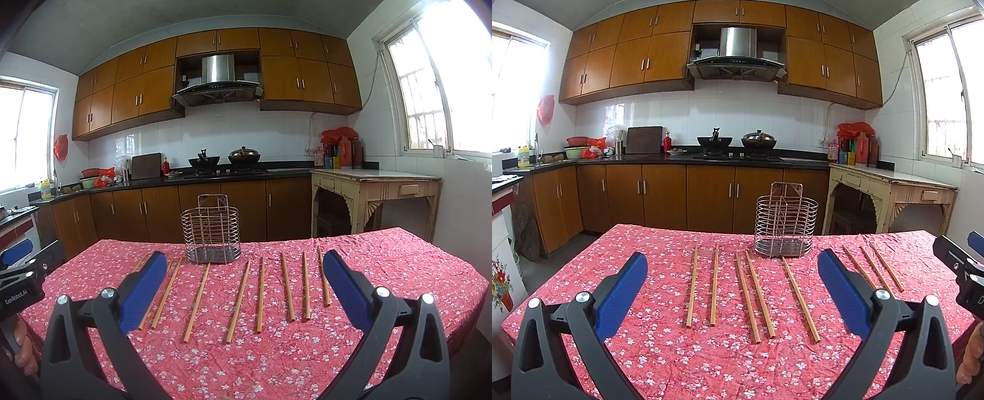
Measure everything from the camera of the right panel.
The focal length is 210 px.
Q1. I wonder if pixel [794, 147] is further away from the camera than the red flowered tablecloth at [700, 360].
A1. Yes.

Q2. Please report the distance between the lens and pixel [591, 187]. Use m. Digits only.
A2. 1.49

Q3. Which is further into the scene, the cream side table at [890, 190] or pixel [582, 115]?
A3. pixel [582, 115]

